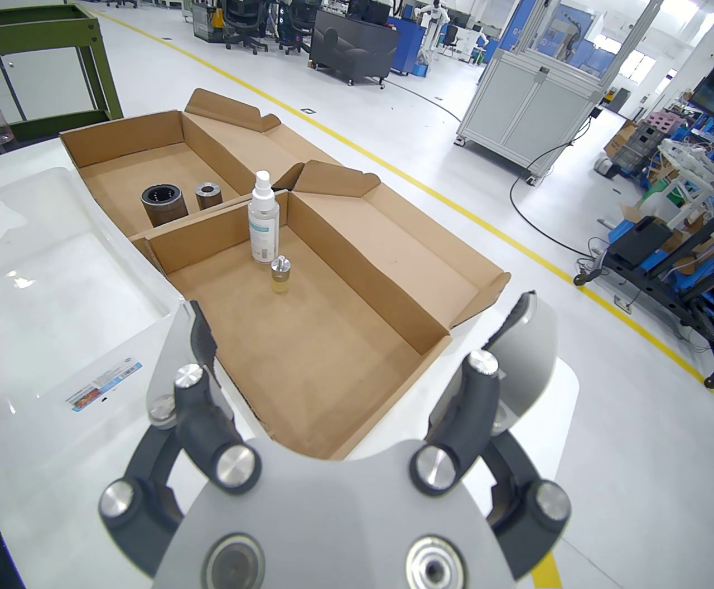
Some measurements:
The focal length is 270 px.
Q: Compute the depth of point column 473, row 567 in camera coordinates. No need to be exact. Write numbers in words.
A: four centimetres
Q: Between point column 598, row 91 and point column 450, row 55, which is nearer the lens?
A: point column 598, row 91
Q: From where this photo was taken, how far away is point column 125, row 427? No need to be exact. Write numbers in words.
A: twenty-six centimetres
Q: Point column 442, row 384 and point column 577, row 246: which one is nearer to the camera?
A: point column 442, row 384
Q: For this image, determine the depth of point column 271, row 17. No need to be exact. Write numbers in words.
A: three hundred forty-three centimetres
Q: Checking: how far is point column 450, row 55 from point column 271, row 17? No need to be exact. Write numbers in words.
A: five hundred twenty-one centimetres
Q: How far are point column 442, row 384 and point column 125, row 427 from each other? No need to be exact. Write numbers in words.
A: thirty-seven centimetres
